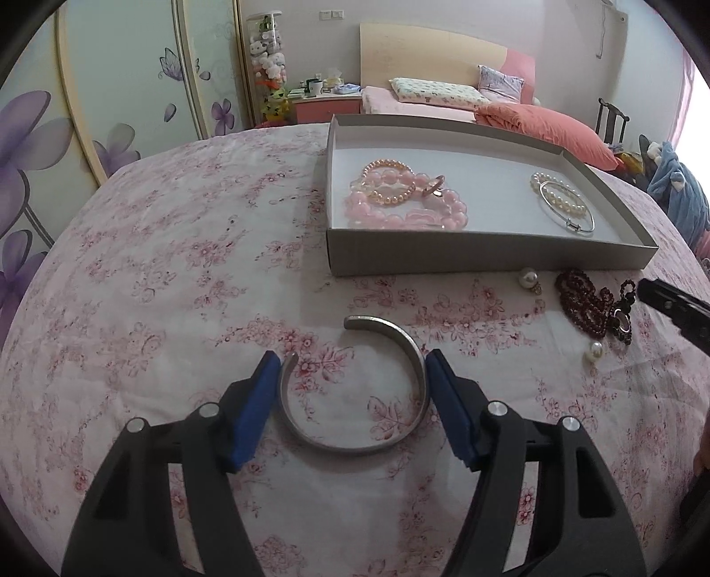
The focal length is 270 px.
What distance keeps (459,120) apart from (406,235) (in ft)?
5.026

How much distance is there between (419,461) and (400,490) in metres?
0.015

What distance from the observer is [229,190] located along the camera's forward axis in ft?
0.716

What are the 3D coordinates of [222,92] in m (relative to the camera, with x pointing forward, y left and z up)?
(1.224, 0.819, 1.233)

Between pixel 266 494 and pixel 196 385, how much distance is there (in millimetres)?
62

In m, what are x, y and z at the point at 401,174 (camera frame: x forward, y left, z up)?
(0.203, -0.038, 0.092)

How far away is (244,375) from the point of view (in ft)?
0.385

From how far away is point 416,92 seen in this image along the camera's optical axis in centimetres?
133.1

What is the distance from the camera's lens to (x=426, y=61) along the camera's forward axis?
1428 mm

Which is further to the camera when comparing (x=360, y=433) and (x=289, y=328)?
(x=289, y=328)

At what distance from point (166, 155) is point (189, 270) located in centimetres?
30.5

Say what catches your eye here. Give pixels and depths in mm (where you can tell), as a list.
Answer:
- shallow grey cardboard box [488,255]: 142 mm
- open silver metal cuff bracelet [355,391]
- pink floral bedspread [178,267]: 161 mm
- white pearl bracelet [559,194]

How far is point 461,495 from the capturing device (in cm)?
8.3

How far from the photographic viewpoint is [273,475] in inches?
3.53

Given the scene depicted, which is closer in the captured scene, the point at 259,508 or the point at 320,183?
the point at 259,508

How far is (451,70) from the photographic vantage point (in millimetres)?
1458

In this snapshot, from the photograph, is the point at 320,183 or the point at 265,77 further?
the point at 265,77

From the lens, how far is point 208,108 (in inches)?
43.66
